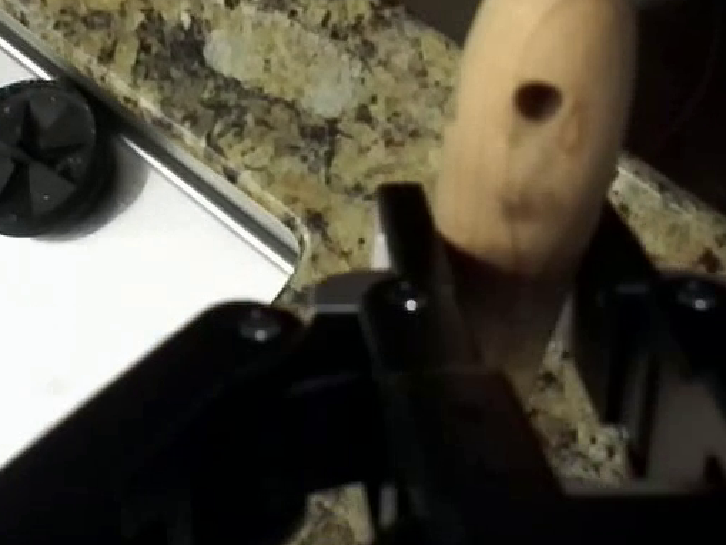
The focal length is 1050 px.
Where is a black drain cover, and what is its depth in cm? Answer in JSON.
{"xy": [27, 153], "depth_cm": 53.6}
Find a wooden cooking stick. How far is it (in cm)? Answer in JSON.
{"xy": [535, 131], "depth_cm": 13.6}
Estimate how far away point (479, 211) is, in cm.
14.6
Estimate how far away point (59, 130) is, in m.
0.536
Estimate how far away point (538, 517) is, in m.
0.083
